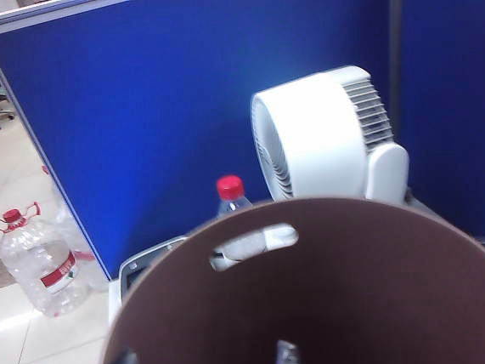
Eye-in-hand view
With pixel rows counted downward from the top edge, which has the smaller row number, the red-capped bottle near (231, 193) or the white fan? Answer: the white fan
Which side edge of the image is the red-capped bottle near (231, 193) not nearer to than the white fan, right or left? Answer: right
If the white fan and the red-capped bottle near (231, 193) swapped places, which way would the white fan have to move across the image, right or left? Answer: left
